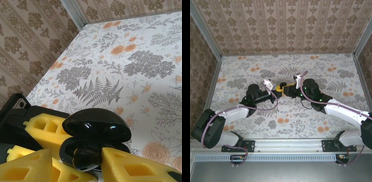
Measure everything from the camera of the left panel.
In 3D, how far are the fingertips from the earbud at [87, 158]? roughly 0.007 meters
